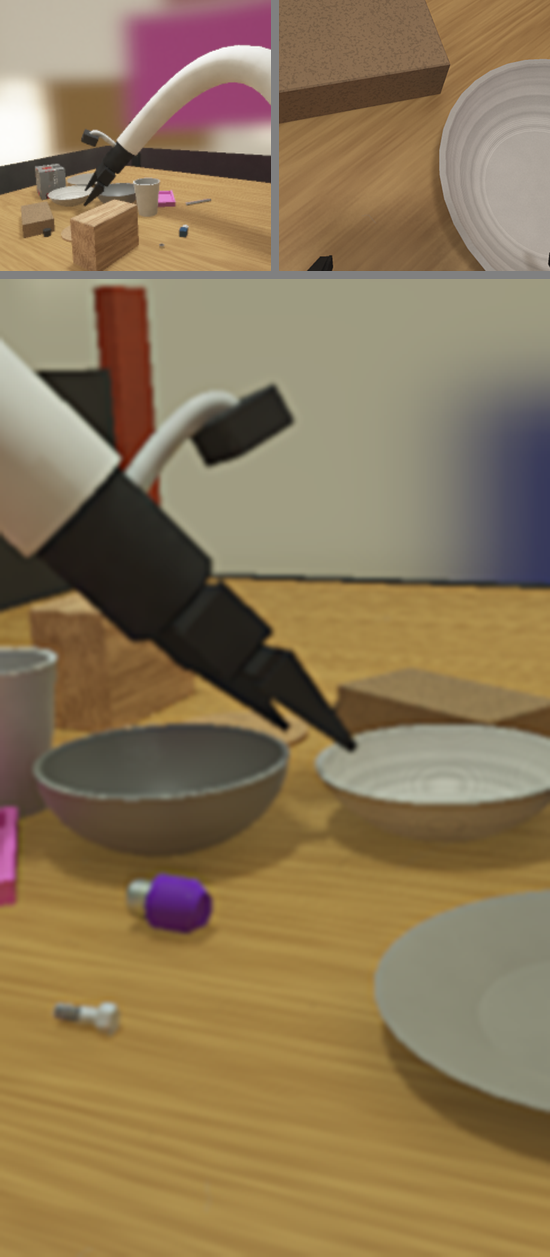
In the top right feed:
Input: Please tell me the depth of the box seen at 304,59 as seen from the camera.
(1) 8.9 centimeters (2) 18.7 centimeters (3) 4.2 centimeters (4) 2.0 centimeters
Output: (2) 18.7 centimeters
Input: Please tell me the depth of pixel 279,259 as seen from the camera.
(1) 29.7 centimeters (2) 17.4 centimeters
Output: (2) 17.4 centimeters
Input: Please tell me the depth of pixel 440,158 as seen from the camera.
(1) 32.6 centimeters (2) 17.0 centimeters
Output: (2) 17.0 centimeters
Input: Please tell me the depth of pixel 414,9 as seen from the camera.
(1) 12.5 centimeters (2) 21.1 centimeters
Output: (2) 21.1 centimeters
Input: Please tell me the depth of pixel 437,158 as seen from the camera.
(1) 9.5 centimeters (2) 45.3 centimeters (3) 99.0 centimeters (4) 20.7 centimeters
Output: (4) 20.7 centimeters
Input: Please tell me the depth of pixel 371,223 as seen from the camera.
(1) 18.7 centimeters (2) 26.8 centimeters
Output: (1) 18.7 centimeters
